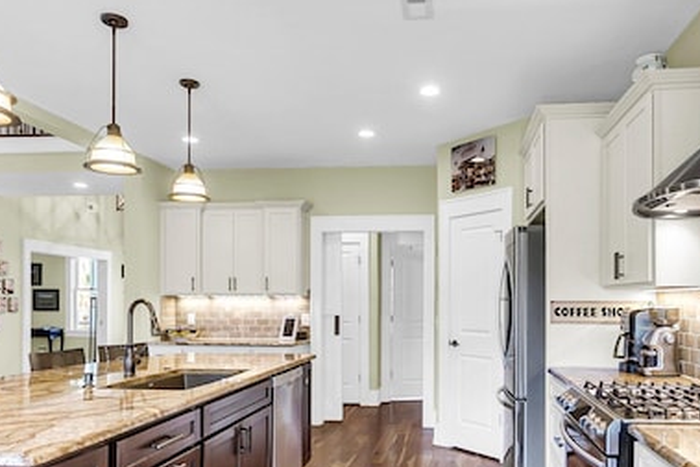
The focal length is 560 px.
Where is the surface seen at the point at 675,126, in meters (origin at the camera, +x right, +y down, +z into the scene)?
(1.45, -0.47, 2.42)

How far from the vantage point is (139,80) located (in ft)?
13.0

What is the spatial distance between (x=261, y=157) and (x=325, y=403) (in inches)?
107

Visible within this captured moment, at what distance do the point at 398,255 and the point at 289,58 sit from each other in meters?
4.21

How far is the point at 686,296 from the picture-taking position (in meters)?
2.76

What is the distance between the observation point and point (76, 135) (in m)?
4.99

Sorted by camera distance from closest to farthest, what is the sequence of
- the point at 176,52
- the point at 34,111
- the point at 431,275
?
the point at 176,52 → the point at 34,111 → the point at 431,275

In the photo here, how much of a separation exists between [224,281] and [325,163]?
5.44ft

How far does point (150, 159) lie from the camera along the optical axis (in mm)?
6088

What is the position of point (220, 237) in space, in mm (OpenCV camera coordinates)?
(-1351, 69, 6115)

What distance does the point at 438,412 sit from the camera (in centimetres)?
494

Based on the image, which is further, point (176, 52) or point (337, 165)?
point (337, 165)

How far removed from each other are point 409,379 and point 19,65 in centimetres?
535

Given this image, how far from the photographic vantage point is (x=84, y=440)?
1.67m

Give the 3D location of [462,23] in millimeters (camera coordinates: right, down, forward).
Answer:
(605, -1091, 3022)

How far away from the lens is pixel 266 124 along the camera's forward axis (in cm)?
481

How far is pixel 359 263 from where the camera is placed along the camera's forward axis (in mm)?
6931

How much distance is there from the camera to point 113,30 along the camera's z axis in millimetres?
3261

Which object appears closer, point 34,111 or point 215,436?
point 215,436

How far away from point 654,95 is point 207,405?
8.05ft

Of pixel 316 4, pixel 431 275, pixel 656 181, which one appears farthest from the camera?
pixel 431 275

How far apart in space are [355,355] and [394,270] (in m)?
1.26

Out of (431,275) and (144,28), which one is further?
(431,275)
